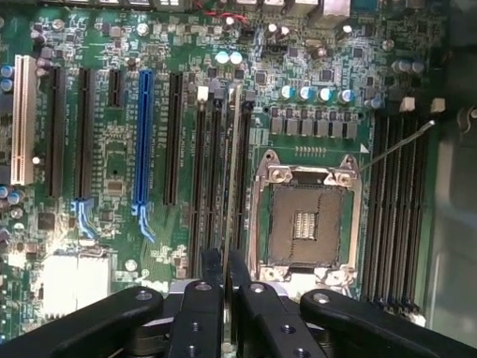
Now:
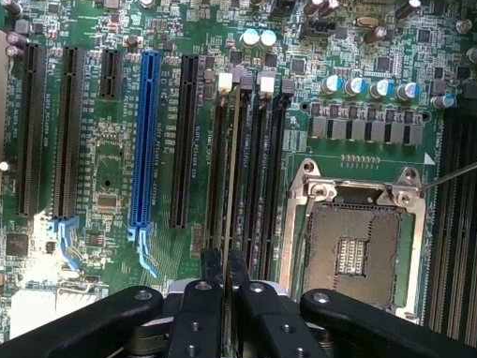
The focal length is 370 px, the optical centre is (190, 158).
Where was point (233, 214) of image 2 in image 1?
[212, 193]
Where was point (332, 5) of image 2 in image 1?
[284, 31]
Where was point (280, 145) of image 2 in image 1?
[247, 140]
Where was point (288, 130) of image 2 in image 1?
[253, 128]
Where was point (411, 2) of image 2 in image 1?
[344, 28]
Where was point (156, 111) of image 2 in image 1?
[152, 115]
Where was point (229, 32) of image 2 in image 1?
[206, 53]
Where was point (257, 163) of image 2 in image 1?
[230, 154]
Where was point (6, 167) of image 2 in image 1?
[37, 161]
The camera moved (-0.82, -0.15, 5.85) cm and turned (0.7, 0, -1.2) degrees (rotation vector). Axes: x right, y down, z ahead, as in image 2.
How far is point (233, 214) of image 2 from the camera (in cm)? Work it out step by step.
Same point in image 1: (212, 193)
Lens distortion: small
With the camera's turn undone = (212, 193) rotated by (-0.7, 0, 1.2) degrees = (211, 198)
Parallax in x = 211 - 233 = -22 px
Pixels from centre = 211 - 190 = 21 px
Depth = (focal length * move right - pixels from centre * move ahead) / parallax = (370 * (-0.82) - 21 * 5.85) / (-22) = (-303.4 - 122.85) / (-22) = -426.25 / (-22) = 19.4 cm
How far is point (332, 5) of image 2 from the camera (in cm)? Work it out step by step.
Same point in image 1: (284, 31)
Lens distortion: small
With the camera's turn undone = (284, 31) rotated by (-0.7, 0, 1.2) degrees = (286, 38)
Parallax in x = 286 - 332 = -46 px
Pixels from centre = 286 - 190 = 96 px
Depth = (focal length * move right - pixels from centre * move ahead) / parallax = (370 * (-0.82) - 96 * 5.85) / (-46) = (-303.4 - 561.6) / (-46) = -865 / (-46) = 18.8 cm
